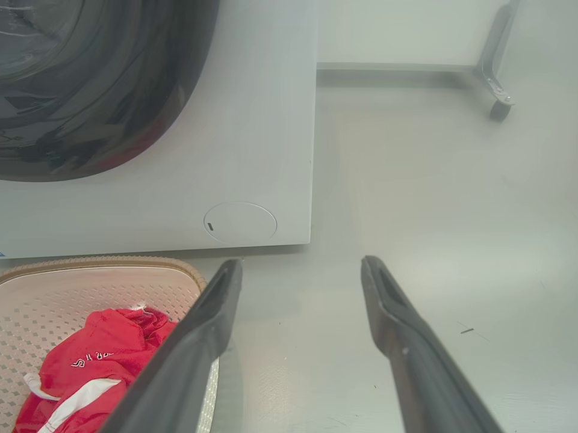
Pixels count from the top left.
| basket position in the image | <93, 283> |
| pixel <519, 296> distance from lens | 402 millimeters |
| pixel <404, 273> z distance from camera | 473 millimeters |
